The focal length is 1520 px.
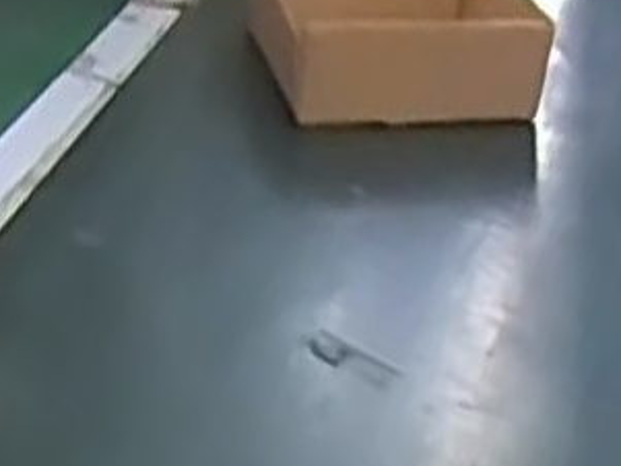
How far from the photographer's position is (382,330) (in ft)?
1.923

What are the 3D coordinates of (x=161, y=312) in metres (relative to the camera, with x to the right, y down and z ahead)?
(-0.059, 0.031, 0.603)

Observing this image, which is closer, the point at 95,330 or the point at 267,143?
the point at 95,330

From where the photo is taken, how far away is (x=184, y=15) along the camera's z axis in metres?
0.936

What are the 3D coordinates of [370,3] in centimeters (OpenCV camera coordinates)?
(3.5, -13.2, 87.5)

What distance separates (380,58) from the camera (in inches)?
30.57

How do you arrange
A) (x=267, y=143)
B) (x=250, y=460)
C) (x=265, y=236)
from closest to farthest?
(x=250, y=460)
(x=265, y=236)
(x=267, y=143)

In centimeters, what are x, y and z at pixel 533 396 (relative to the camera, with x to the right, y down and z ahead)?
(8.3, 6.1, 56.1)

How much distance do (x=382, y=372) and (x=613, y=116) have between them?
28.8cm

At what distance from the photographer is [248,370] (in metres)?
0.563

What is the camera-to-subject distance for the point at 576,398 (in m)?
0.560

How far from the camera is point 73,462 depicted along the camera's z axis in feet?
1.698

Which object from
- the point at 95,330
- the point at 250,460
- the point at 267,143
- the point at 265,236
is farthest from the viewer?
the point at 267,143

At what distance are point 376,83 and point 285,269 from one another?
0.636 ft

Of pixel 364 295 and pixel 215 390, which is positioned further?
pixel 364 295

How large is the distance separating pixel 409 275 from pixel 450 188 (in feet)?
0.366

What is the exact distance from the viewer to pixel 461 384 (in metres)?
0.566

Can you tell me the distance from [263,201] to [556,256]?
138 mm

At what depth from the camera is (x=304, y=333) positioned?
58.5 centimetres

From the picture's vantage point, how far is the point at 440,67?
0.783 meters

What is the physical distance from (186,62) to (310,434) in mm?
367

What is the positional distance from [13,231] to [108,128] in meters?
0.119

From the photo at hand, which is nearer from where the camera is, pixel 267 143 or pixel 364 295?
pixel 364 295
